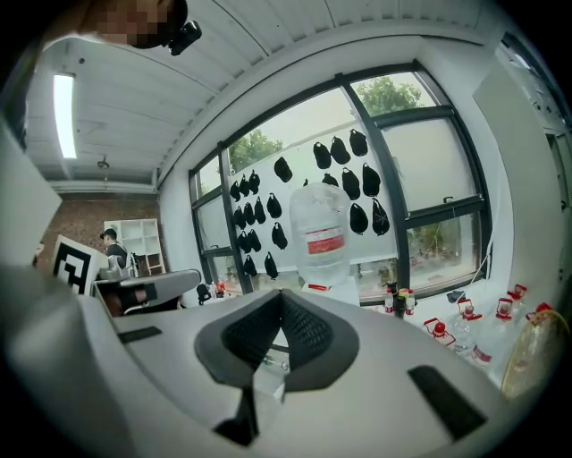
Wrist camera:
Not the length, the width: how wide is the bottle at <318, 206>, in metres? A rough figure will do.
0.26

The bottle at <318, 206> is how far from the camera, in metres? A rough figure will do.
0.55

